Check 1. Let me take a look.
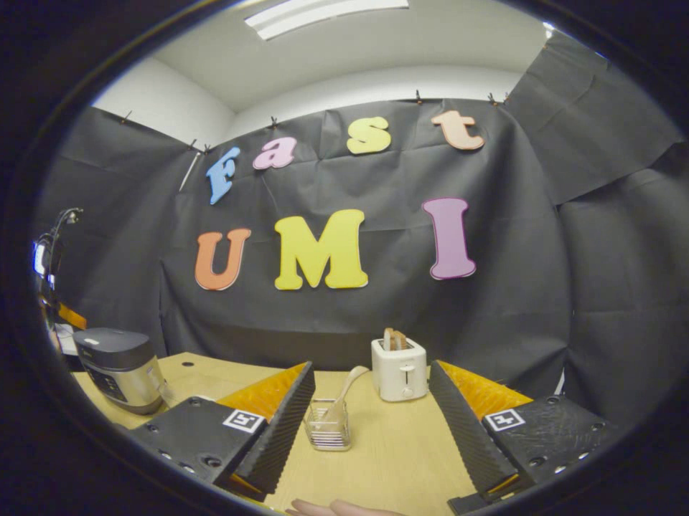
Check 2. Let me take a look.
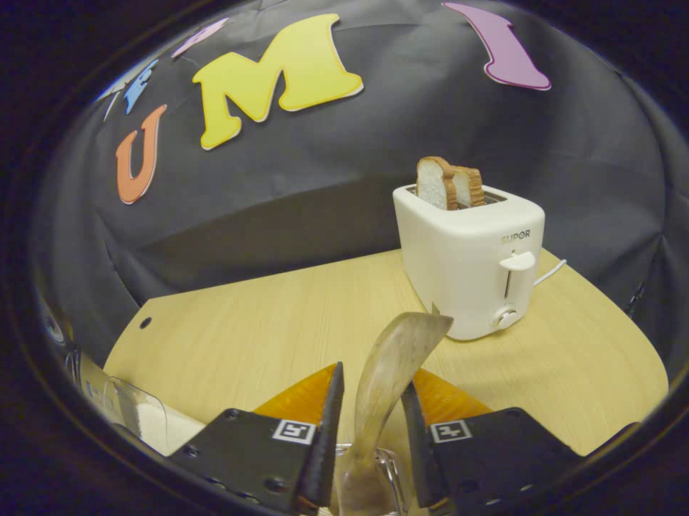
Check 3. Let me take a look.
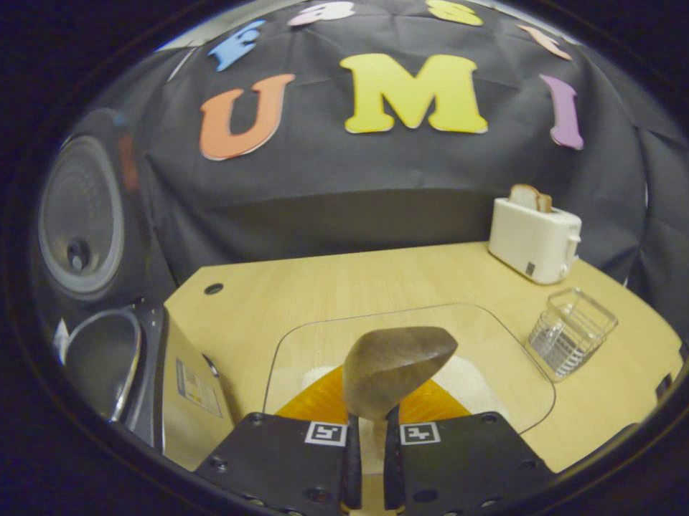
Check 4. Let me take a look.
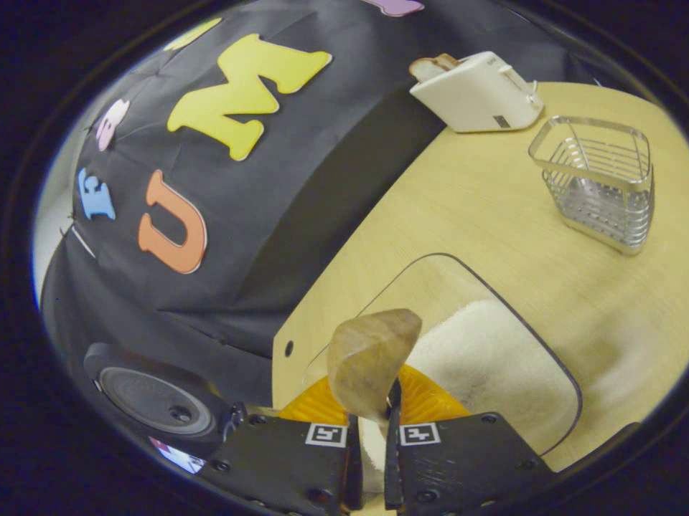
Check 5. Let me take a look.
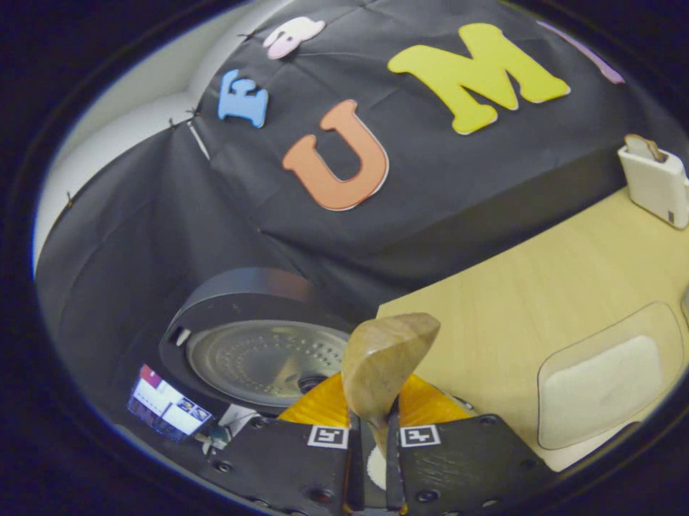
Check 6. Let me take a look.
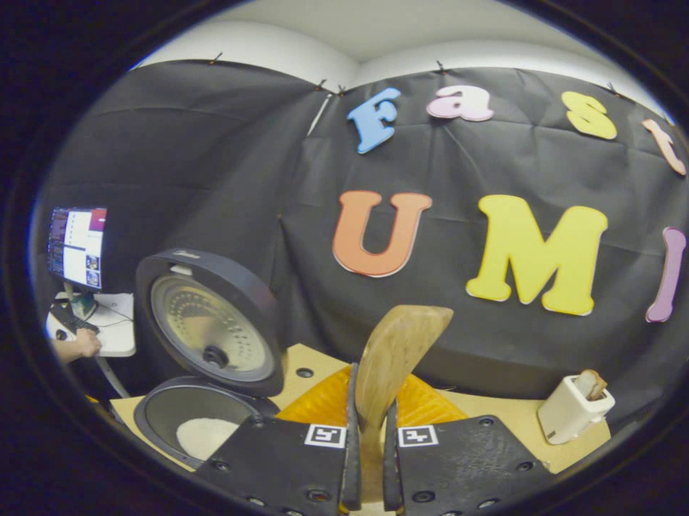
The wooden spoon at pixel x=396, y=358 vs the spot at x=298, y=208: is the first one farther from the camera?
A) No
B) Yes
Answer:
A
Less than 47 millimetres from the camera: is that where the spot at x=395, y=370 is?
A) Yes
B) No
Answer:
B
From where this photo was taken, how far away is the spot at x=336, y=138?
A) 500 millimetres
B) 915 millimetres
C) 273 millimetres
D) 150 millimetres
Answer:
B
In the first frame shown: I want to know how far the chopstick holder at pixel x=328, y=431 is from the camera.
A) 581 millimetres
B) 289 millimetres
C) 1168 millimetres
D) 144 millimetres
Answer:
B
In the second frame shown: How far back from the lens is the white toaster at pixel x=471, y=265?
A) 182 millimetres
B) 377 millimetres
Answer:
A
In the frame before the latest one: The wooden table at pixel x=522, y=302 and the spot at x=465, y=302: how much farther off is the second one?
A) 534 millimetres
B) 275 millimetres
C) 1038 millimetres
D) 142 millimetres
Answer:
D
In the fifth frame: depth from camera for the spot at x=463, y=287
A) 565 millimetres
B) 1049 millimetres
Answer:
A
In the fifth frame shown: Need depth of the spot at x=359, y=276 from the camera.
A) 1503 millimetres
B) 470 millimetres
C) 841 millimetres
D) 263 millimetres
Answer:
C
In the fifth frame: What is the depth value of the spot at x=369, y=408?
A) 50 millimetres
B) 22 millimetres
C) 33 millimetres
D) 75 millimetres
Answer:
D
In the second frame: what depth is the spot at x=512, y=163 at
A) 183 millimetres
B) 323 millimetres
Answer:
B
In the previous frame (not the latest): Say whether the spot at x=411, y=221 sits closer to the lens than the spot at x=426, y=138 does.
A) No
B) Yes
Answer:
A
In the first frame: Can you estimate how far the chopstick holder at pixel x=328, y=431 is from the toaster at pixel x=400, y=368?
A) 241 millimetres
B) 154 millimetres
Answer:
A
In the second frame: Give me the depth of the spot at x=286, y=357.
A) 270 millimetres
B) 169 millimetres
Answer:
A
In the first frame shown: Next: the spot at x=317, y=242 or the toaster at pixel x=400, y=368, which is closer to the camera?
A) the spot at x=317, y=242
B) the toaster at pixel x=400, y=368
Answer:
B
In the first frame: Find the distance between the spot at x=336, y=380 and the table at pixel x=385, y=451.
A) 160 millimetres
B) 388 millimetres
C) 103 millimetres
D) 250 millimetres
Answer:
B
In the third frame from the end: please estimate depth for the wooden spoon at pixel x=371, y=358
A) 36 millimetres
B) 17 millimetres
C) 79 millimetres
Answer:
C
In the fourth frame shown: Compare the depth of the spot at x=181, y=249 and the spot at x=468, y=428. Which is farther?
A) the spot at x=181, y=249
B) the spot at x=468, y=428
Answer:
A
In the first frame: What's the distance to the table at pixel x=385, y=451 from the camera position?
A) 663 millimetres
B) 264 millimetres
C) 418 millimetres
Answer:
B
